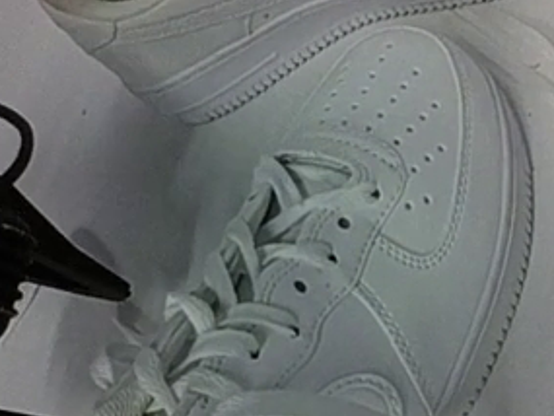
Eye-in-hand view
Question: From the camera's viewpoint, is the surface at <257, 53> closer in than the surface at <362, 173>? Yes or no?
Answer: No.

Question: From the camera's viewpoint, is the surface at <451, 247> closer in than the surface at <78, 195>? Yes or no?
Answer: Yes.

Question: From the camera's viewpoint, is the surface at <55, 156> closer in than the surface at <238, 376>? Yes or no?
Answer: No.

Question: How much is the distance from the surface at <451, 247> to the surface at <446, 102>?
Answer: 53 mm.

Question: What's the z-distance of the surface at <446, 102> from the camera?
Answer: 228 mm.

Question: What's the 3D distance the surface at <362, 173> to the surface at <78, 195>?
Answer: 235 mm.

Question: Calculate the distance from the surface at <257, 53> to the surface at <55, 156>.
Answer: 174 mm.

